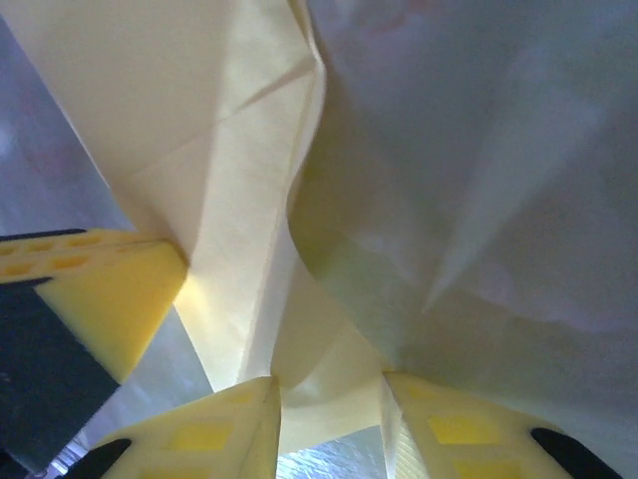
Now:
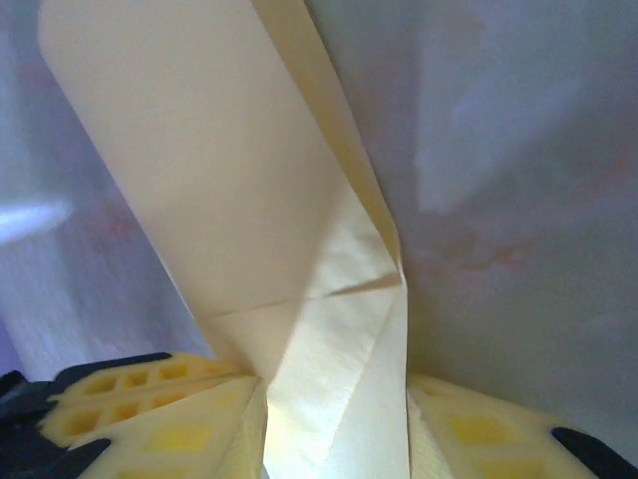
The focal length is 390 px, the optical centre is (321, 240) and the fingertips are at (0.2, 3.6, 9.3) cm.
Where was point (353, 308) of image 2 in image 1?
[266, 115]
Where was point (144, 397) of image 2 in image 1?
[42, 259]
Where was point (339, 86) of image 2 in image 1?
out of view
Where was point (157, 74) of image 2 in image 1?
out of view
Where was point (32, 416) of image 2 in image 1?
out of view
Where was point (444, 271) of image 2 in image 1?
[356, 40]
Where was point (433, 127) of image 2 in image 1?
out of view
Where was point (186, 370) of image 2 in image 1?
[100, 240]
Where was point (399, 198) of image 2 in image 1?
out of view
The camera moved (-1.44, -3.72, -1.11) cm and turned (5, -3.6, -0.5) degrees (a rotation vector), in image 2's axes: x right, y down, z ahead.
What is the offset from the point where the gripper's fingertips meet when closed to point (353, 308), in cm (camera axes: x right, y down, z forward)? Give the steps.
In image 1: (266, 115)
Lens distortion: small
Corrected for the turn = (266, 115) rotated by (-5, 3.6, 0.5) degrees = (293, 152)
Parallax in y = 152 - 308 = -156 px
Pixels from centre = 152 - 240 = -88 px
Depth = (focal length · move down - pixels from centre · move ahead) / parallax = (390 · (-3.72) - (-88) · (-1.11)) / (-156) = (-1450.8 - 97.68) / (-156) = -1548.48 / (-156) = 9.9 cm
Right of the camera = (x - centre x) · depth / focal length = (353 - 321) · 9.9 / 390 = 0.8 cm
Down from the camera = (y - centre y) · depth / focal length = (308 - 240) · 9.9 / 390 = 1.7 cm
Offset = (right, down, depth) - fingertips = (0.8, 1.7, 9.9) - (0.2, 3.6, 9.3) = (0.6, -1.9, 0.6) cm
Would the fingertips close on that exact spot? maybe
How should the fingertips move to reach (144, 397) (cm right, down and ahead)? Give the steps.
In image 1: (42, 259)
Lens distortion: small
Corrected for the turn = (42, 259) rotated by (-5, 3.6, 0.5) degrees = (75, 290)
Parallax in y = 290 - 397 = -107 px
Pixels from centre = 290 - 240 = 50 px
Depth = (focal length · move down - pixels from centre · move ahead) / parallax = (390 · (-3.72) - 50 · (-1.11)) / (-107) = (-1450.8 - (-55.5)) / (-107) = -1395.3 / (-107) = 13.0 cm
Right of the camera = (x - centre x) · depth / focal length = (144 - 321) · 13.0 / 390 = -5.9 cm
Down from the camera = (y - centre y) · depth / focal length = (397 - 240) · 13.0 / 390 = 5.2 cm
Offset = (right, down, depth) - fingertips = (-5.9, 5.2, 13.0) - (0.2, 3.6, 9.3) = (-6.1, 1.6, 3.7) cm
Would the fingertips close on that exact spot? no
